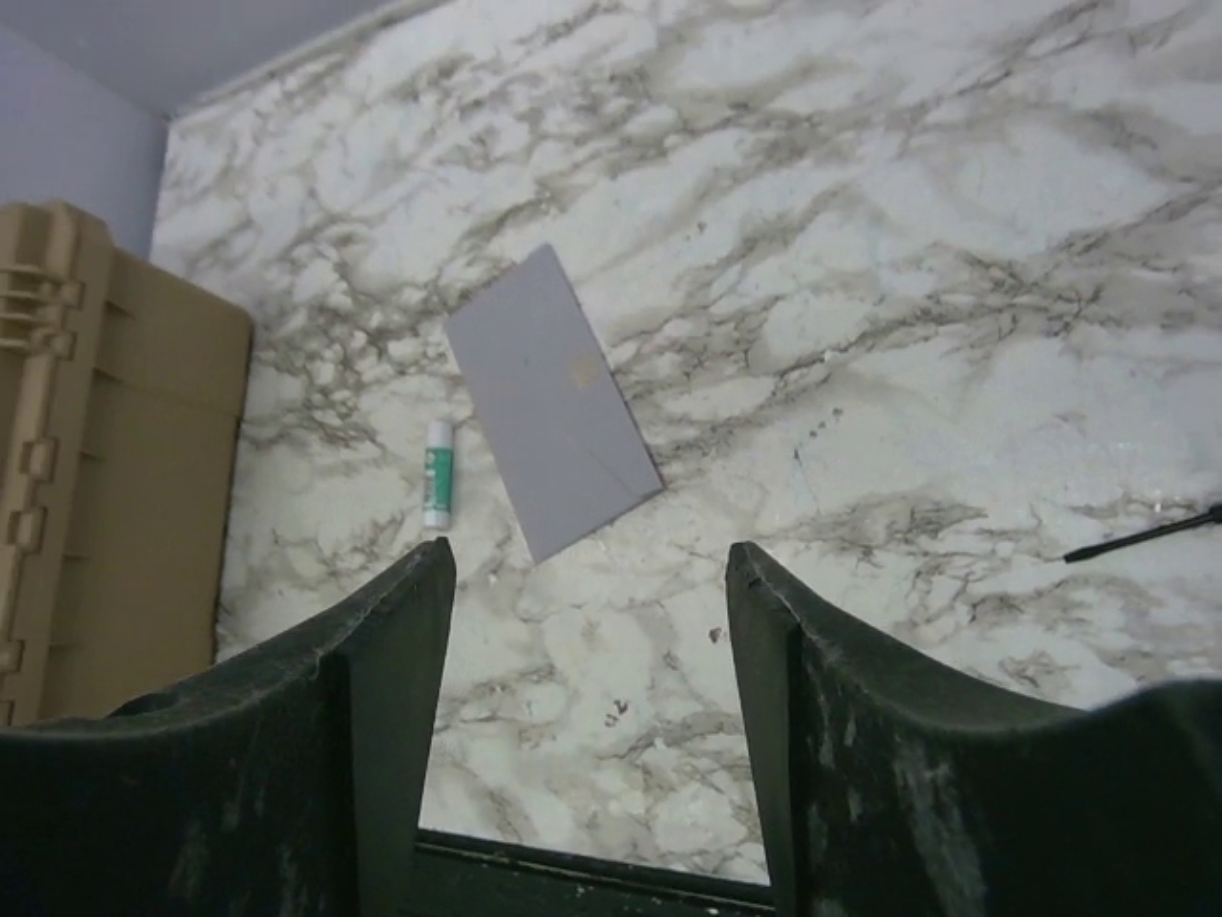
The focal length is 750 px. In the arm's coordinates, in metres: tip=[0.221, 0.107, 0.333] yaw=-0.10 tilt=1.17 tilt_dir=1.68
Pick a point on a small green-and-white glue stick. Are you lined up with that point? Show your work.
Small green-and-white glue stick: pixel (442, 476)
Going straight down, the gripper lands at: (857, 620)
Error right in the picture ≈ -0.296 m
Error up in the picture ≈ 0.118 m
Picture right, in the arm's axes = (cos(yaw), sin(yaw)) = (cos(-0.10), sin(-0.10)) = (0.995, -0.100)
Picture up, in the arm's axes = (-sin(yaw), cos(yaw)) = (0.100, 0.995)
Move = error right × picture right + error up × picture up = -0.296 × (0.995, -0.100) + 0.118 × (0.100, 0.995) = (-0.283, 0.147) m
New position = tip + move = (0.221, 0.107) + (-0.283, 0.147) = (-0.062, 0.254) m
Distance to move = √((-0.283)² + 0.147²) = 0.319 m
Lined up (within 0.02 m)? 0.319 ≥ 0.02, so no
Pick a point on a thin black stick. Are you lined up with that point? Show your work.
Thin black stick: pixel (1146, 537)
Going straight down, the gripper lands at: (857, 620)
Error right in the picture ≈ 0.146 m
Error up in the picture ≈ 0.036 m
Picture right, in the arm's axes = (cos(yaw), sin(yaw)) = (cos(-0.10), sin(-0.10)) = (0.995, -0.100)
Picture up, in the arm's axes = (-sin(yaw), cos(yaw)) = (0.100, 0.995)
Move = error right × picture right + error up × picture up = 0.146 × (0.995, -0.100) + 0.036 × (0.100, 0.995) = (0.149, 0.021) m
New position = tip + move = (0.221, 0.107) + (0.149, 0.021) = (0.370, 0.128) m
Distance to move = √(0.149² + 0.021²) = 0.150 m
Lined up (within 0.02 m)? 0.150 ≥ 0.02, so no
